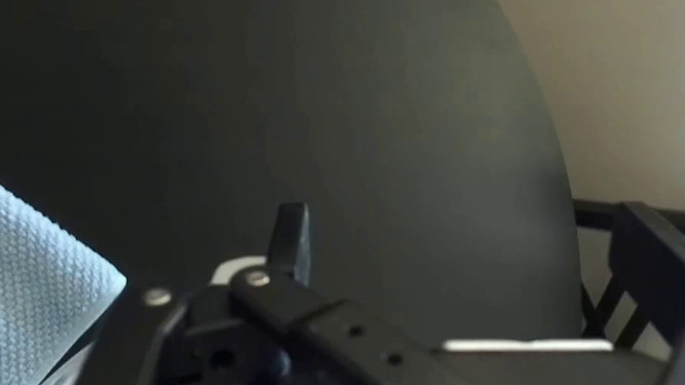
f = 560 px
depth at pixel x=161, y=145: 364 mm
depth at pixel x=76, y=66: 334 mm
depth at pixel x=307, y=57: 401 mm
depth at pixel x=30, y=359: 346 mm
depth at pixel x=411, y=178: 464 mm
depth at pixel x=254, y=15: 378 mm
